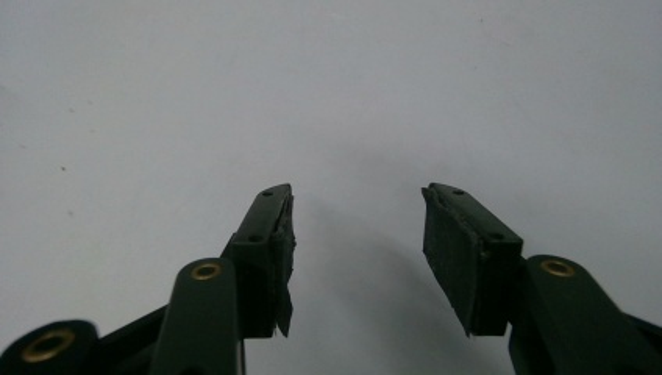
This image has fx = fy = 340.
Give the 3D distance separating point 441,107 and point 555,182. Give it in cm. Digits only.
6.8
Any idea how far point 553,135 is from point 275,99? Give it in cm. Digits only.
15.2
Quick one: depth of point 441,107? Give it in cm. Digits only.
18.7
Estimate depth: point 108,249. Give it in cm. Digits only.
18.3
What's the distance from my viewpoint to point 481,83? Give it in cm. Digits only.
18.8
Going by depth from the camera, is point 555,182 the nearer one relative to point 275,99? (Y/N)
Y
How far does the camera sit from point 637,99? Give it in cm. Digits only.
17.4
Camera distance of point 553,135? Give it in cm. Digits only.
17.4
